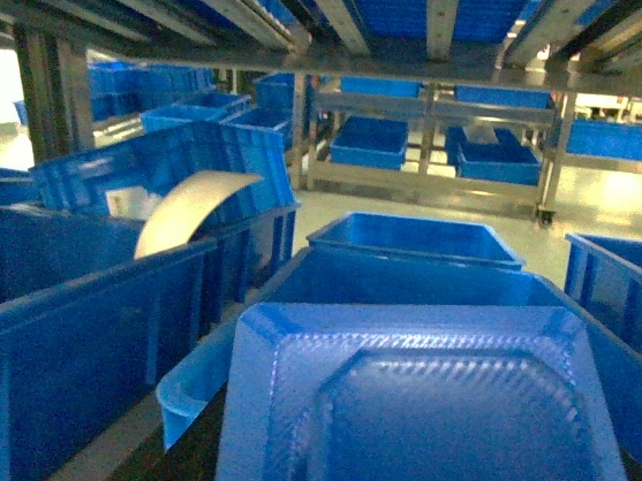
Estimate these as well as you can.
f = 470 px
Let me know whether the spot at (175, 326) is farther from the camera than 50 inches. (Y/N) N.
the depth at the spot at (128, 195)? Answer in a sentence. It's roughly 28.7 inches from the lens.
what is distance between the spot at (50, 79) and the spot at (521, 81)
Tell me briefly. approx 34.6 inches
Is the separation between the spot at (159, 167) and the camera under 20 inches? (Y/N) N.
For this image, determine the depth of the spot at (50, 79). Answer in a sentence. I'd estimate 35.7 inches.
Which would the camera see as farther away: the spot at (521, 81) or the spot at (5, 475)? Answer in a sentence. The spot at (521, 81) is further.
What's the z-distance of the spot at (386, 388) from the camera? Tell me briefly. Roughly 2.9 inches.
